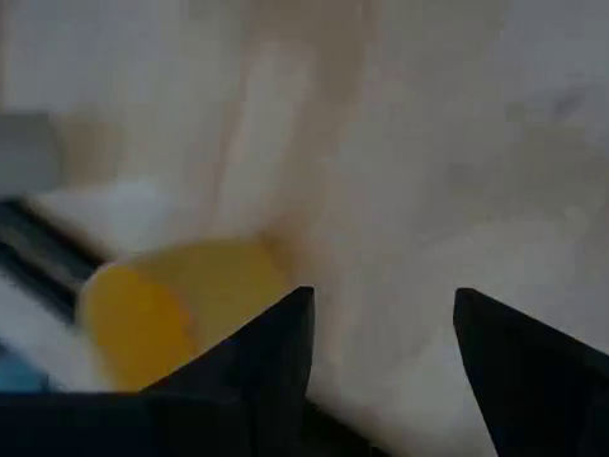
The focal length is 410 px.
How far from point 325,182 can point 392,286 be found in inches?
2.85

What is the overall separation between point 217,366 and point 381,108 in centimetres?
18.5

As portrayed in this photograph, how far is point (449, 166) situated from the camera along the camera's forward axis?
0.686ft

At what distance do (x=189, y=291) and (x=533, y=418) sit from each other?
17.2 centimetres

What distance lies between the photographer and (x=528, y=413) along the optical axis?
6.7 centimetres

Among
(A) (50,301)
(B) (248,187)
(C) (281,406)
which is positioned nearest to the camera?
(C) (281,406)

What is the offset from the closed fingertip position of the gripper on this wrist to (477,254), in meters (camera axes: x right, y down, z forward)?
(0.071, -0.006, 0.102)

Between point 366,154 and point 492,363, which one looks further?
point 366,154

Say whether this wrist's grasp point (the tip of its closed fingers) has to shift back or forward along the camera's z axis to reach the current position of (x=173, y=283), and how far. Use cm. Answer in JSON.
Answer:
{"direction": "forward", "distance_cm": 10.0}

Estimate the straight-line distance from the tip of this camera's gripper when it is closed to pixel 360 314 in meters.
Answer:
0.143

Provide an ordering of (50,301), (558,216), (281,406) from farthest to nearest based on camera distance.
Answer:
(50,301) → (558,216) → (281,406)

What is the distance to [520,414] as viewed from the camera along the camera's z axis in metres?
0.070

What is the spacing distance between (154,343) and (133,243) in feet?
0.375

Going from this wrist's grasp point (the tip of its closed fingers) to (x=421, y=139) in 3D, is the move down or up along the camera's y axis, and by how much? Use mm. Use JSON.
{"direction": "up", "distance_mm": 68}

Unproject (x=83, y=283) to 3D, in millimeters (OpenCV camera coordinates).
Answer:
(-180, 45, 353)

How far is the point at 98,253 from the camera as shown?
345 millimetres

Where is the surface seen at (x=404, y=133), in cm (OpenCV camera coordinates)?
(5.4, -5.1, 21.6)

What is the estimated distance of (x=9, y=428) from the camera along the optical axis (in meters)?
0.037

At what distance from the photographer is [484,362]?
8.4 centimetres

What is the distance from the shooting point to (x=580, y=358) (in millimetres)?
62

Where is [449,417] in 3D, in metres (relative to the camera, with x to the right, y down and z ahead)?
(0.086, 0.112, 0.234)

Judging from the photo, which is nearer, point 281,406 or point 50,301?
point 281,406

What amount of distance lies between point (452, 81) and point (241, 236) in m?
0.159

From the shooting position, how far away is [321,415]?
0.893 ft

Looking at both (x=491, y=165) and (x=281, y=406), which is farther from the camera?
(x=491, y=165)

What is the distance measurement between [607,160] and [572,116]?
26 mm

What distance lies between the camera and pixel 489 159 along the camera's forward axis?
19.9 cm
